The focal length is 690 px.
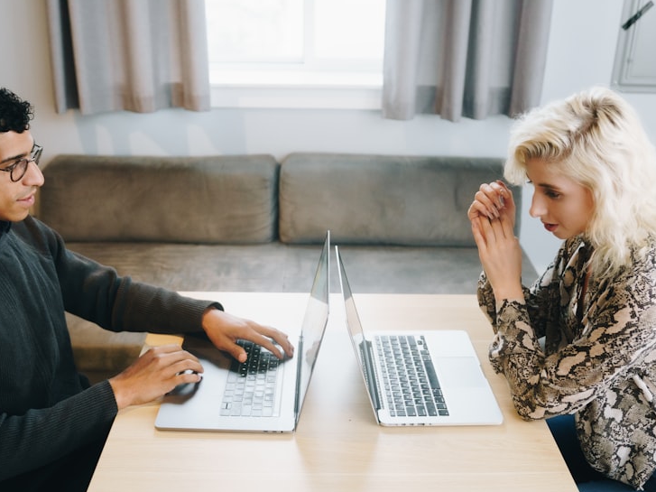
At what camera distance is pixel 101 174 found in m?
2.66

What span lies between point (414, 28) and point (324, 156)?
1.95ft

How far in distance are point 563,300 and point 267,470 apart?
76cm

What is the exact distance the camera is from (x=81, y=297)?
1583 mm

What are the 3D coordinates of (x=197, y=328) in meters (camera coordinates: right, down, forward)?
(-0.28, 0.17, 1.45)

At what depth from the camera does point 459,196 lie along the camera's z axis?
8.70 feet

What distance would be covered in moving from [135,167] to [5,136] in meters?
1.45

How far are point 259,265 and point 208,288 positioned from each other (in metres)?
0.24

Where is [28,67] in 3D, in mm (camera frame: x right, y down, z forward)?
(-1213, -723, 2745)

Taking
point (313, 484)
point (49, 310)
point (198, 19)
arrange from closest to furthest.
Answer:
point (313, 484), point (49, 310), point (198, 19)

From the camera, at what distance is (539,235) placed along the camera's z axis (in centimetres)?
305

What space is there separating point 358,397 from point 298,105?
173cm

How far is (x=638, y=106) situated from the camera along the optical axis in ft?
9.30

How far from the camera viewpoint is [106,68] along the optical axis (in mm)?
2636

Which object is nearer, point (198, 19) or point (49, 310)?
point (49, 310)

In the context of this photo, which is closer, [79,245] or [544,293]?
[544,293]

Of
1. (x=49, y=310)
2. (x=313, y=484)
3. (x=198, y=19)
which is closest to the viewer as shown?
(x=313, y=484)

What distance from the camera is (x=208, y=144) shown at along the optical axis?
2.86 metres

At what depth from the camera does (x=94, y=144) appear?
2.86 meters

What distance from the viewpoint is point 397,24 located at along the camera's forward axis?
254 centimetres

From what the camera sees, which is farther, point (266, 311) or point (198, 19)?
point (198, 19)

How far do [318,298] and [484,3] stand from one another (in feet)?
5.39

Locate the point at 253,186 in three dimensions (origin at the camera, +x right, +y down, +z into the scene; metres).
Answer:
(-0.29, -0.23, 2.65)
